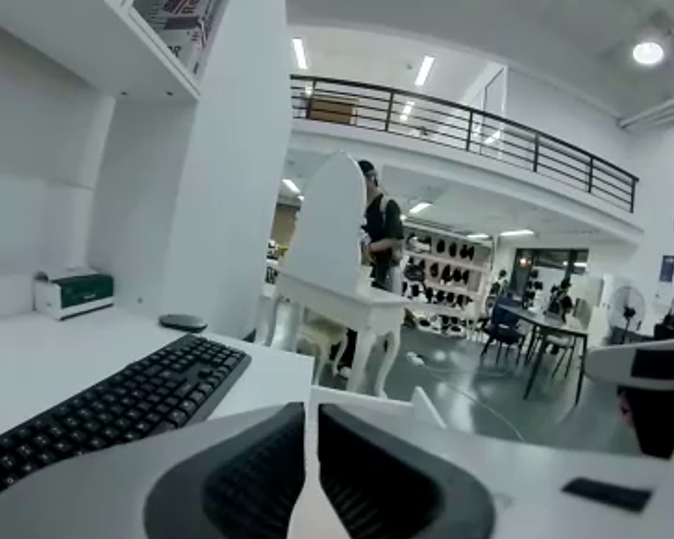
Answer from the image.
Find the difference in distance from the camera, pixel column 480, row 406 versus the keyboard seen at column 99, row 415. Something like 1.99m.
For this image, is the camera closer to pixel column 526, row 376 or not, when compared with pixel column 186, row 176? True or false? False
Could you tell me how far apart pixel column 332, row 106 and the keyboard seen at column 99, row 415 really are? My estimate is 4.86m.
which is deeper pixel column 332, row 106 or pixel column 389, row 350 Farther: pixel column 332, row 106
Report the depth value at pixel column 291, row 154. About 4.38m from the camera.
In this picture, how far from the camera is pixel column 493, row 36? Depth: 3.42m.
Could you work out the distance between pixel column 526, row 376 and pixel column 480, row 406? Looks like 1.44m.
